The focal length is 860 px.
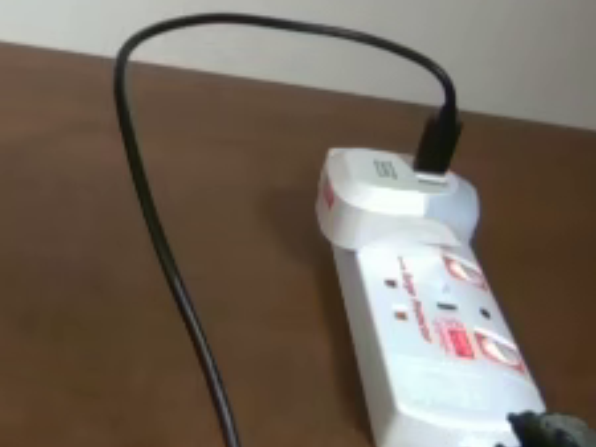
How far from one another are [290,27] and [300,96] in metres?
0.049

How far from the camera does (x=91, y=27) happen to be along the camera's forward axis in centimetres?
59.5

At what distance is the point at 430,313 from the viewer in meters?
0.390

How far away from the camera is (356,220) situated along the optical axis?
0.416 m

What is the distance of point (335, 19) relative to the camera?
615 millimetres

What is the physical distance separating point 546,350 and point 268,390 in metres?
0.146

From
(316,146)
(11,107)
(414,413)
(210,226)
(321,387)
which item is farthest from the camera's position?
(316,146)

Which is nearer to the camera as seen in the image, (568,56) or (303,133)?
(303,133)

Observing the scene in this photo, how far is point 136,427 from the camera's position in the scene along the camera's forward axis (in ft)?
1.075

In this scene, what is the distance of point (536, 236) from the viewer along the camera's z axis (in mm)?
531

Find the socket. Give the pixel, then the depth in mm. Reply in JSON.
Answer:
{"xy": [435, 326], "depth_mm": 384}

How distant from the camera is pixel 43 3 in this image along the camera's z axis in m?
0.581

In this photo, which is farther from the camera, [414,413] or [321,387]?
[321,387]

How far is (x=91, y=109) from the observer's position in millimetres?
537

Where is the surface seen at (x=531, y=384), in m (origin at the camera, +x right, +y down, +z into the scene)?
(0.088, 0.062, 0.377)

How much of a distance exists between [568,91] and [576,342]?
0.268 meters

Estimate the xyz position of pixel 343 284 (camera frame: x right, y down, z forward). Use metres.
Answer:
(0.018, 0.027, 0.415)

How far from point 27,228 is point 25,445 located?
0.453 ft
